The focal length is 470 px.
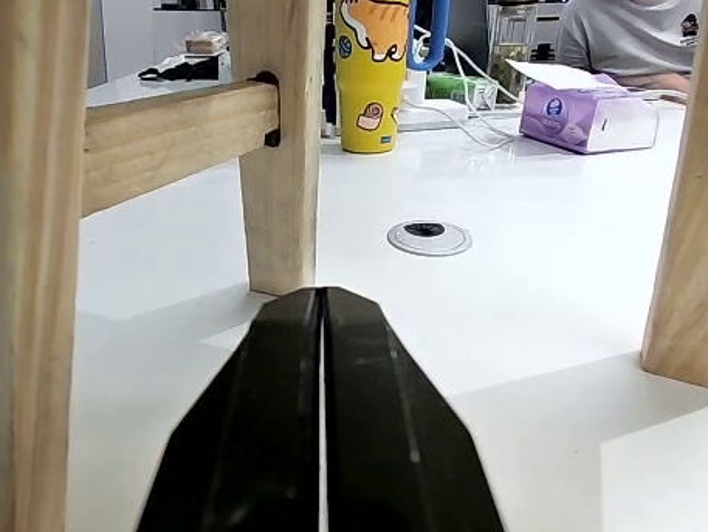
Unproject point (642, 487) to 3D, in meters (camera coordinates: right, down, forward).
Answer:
(0.093, 0.072, 0.160)

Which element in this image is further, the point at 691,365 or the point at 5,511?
the point at 691,365

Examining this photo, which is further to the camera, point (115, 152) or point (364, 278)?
point (364, 278)

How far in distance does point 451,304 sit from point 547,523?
0.421 feet

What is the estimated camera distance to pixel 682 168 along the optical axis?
0.178m

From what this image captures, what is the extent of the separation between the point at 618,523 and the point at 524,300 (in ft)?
0.441

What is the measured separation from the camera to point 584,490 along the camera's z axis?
0.158 metres

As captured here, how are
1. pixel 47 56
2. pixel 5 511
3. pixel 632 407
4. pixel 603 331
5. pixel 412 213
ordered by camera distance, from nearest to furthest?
pixel 47 56 < pixel 5 511 < pixel 632 407 < pixel 603 331 < pixel 412 213

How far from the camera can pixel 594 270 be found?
302 mm

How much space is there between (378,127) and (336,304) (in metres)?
0.505

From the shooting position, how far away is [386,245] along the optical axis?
332mm

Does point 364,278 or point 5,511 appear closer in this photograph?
point 5,511

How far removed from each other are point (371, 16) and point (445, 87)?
0.305m

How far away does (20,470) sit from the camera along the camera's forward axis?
0.352 ft

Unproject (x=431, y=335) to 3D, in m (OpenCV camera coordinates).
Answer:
(0.038, 0.035, 0.235)

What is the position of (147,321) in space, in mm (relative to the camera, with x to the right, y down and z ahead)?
(-110, 30, 243)

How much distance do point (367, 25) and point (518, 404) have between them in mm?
442

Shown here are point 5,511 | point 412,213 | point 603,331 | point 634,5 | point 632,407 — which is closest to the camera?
point 5,511

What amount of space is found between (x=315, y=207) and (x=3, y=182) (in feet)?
0.540

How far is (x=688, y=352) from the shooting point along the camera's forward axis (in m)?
0.202

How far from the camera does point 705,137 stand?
171 millimetres

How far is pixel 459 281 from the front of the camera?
0.286 meters

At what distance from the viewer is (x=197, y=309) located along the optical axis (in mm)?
255
